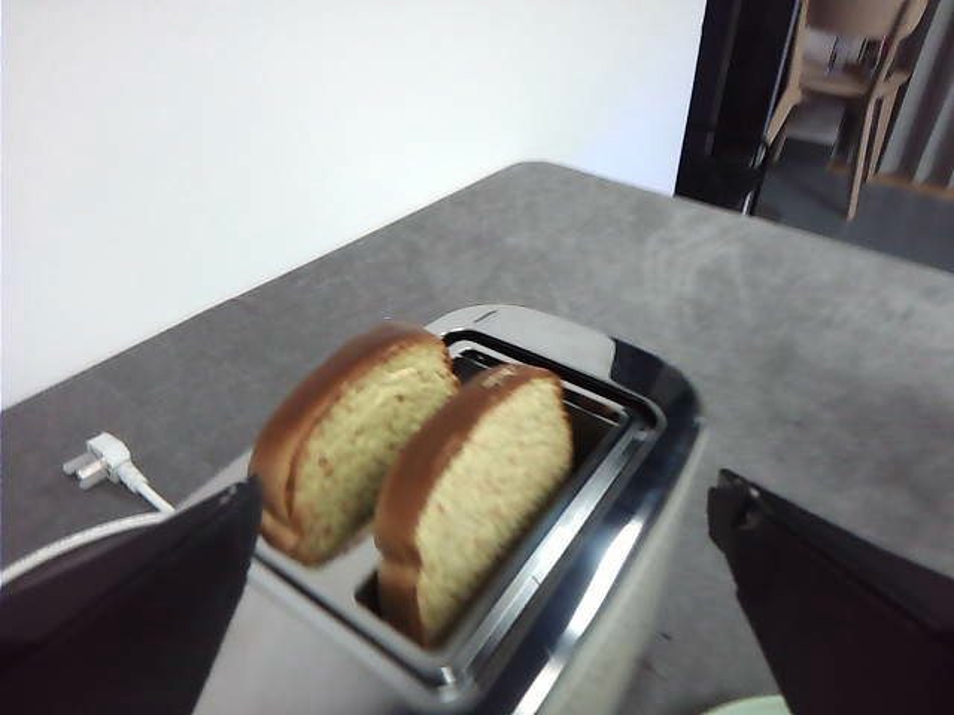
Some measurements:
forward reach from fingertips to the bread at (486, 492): 10 centimetres
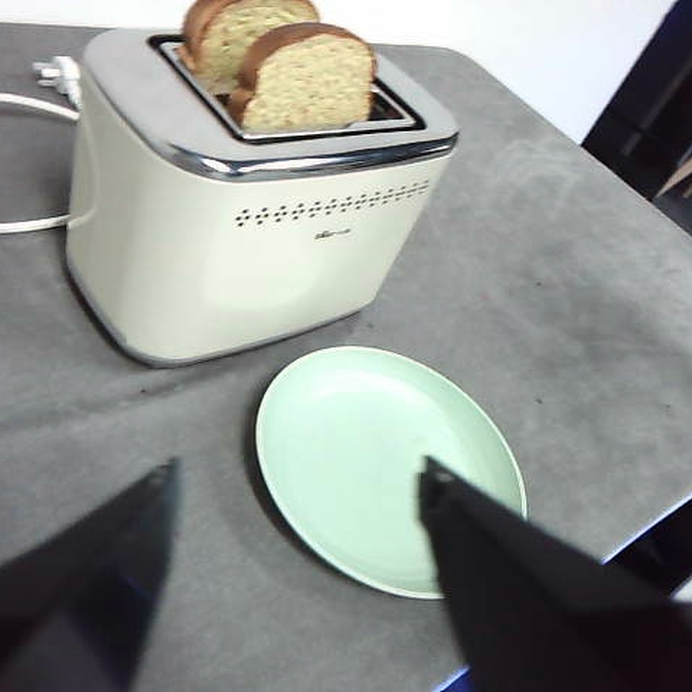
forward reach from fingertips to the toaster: 27 centimetres
